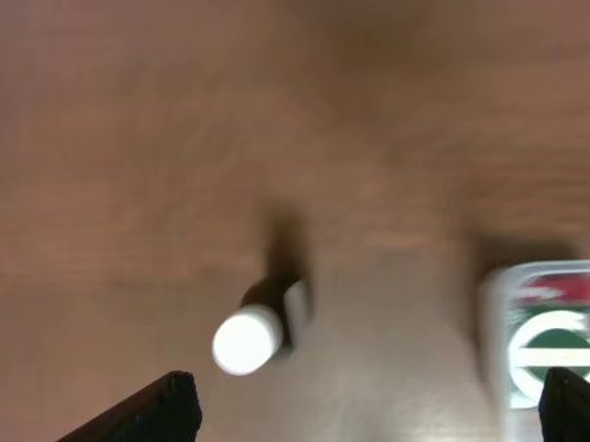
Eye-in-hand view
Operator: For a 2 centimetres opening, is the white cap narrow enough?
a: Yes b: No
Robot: b
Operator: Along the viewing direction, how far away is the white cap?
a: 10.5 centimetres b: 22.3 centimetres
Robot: b
